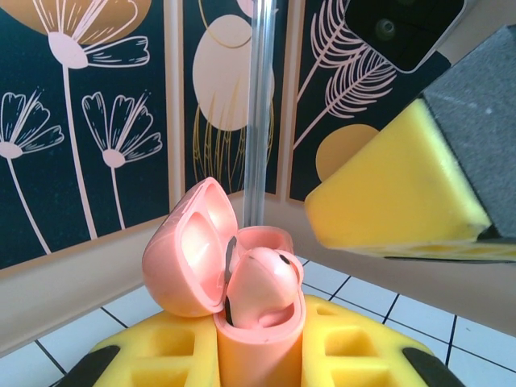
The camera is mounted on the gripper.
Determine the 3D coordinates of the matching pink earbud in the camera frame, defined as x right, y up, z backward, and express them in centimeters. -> (0.2, -1.8, -6.6)
